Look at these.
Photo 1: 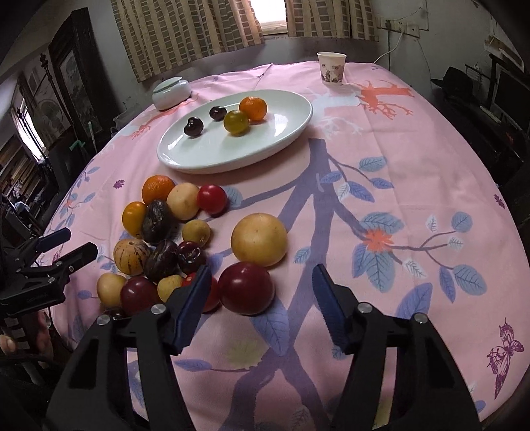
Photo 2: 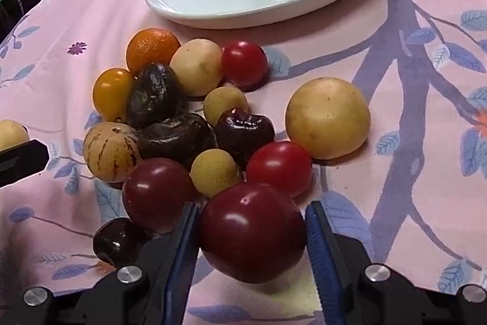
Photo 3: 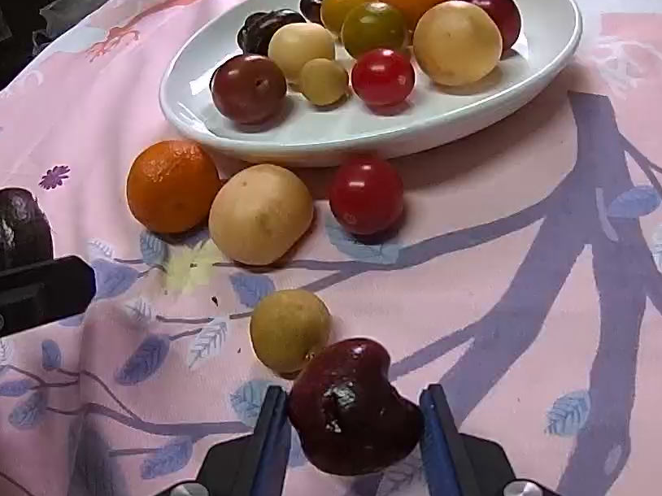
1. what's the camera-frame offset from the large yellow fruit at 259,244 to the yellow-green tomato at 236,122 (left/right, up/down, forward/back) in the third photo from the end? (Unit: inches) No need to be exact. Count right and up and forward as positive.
-1, 6, 5
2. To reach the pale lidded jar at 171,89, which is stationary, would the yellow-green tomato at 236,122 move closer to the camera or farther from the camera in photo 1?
farther
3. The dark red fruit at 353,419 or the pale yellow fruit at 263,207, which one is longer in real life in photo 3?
pale yellow fruit
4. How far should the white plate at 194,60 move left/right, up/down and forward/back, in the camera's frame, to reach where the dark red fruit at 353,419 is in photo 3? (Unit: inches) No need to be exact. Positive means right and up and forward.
4, -7, -8
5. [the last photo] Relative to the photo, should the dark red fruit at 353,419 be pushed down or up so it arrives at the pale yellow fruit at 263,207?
up
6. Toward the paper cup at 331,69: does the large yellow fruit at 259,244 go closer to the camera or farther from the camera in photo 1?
farther
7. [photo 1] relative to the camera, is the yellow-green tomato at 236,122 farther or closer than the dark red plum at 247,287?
farther
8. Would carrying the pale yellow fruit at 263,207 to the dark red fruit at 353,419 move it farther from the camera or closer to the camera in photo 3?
closer
